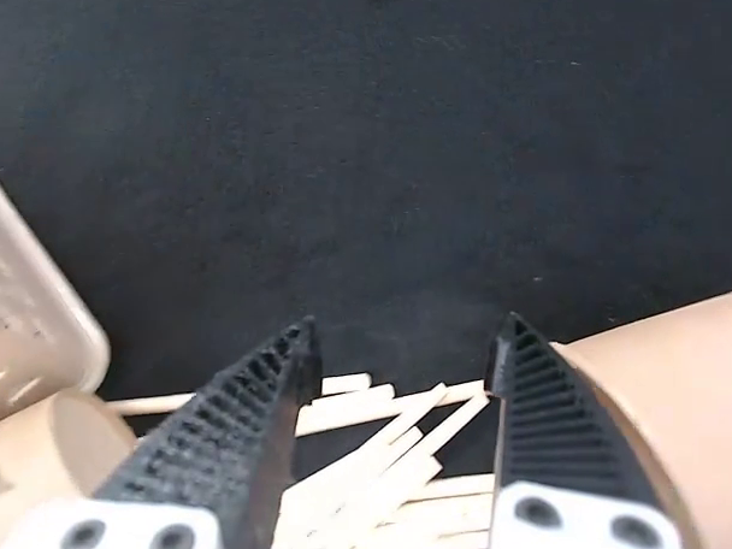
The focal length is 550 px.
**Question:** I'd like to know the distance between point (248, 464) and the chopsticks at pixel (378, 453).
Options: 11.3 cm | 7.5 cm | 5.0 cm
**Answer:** 11.3 cm

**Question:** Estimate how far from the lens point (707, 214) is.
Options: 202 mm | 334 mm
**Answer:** 202 mm

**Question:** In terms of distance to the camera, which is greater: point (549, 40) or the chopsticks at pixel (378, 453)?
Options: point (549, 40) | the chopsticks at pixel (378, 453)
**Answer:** point (549, 40)

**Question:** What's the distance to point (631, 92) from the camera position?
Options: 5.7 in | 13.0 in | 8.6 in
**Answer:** 8.6 in

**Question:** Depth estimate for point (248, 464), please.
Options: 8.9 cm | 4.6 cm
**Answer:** 8.9 cm

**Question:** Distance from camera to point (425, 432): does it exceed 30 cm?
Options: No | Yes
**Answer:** No

